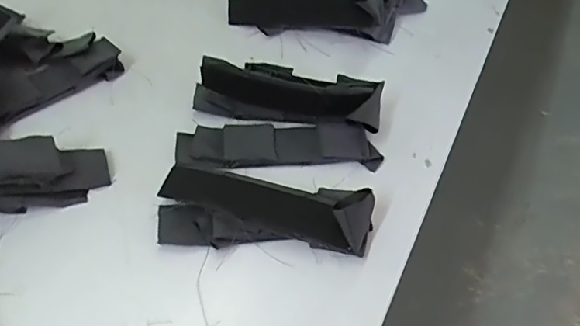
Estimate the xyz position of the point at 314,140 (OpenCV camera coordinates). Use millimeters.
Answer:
(26, -24, 534)

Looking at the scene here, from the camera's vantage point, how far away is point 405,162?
54.7 cm

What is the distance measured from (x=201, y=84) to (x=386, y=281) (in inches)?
11.76

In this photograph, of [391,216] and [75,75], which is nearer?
[391,216]

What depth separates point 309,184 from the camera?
19.14 inches

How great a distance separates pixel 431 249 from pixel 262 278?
116.6cm

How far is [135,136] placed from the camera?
53.1cm

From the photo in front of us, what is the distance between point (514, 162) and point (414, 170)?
1.140 meters

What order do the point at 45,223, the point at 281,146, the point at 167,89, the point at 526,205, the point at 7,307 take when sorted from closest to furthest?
the point at 7,307, the point at 45,223, the point at 281,146, the point at 167,89, the point at 526,205

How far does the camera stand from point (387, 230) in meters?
0.476

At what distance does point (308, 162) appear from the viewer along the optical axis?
0.514 metres

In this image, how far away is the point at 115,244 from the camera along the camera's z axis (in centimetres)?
44.9

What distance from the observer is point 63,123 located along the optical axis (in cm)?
53.7

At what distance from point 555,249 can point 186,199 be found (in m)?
1.239

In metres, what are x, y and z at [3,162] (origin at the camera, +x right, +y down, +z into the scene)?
(-0.255, 0.000, 0.444)

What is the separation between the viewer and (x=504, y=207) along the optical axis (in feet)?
4.784

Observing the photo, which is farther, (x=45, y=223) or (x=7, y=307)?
(x=45, y=223)

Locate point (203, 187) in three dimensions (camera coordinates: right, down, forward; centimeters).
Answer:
(-8.2, 2.3, 47.3)

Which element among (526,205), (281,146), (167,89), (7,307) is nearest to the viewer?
(7,307)

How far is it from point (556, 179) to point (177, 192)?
1.361 metres

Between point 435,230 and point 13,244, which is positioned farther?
point 435,230

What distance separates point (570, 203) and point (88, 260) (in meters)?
1.407

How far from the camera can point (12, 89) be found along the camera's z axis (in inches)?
21.31
